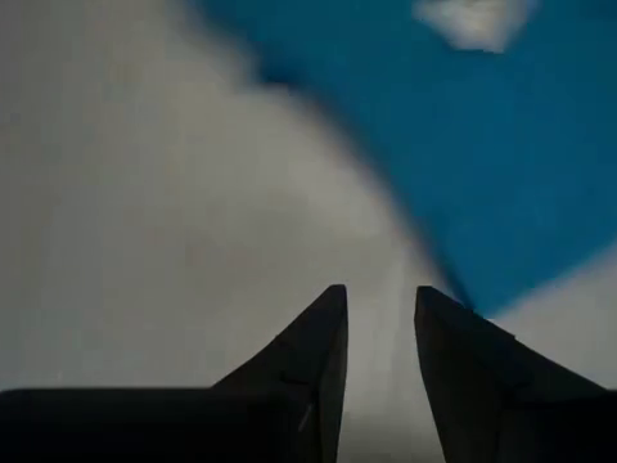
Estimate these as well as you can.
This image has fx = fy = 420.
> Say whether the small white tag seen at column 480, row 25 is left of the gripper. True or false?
false
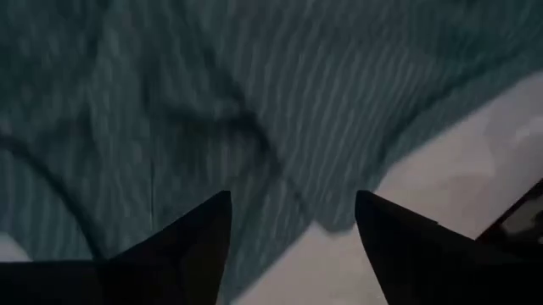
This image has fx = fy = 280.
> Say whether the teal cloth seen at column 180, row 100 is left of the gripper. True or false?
true
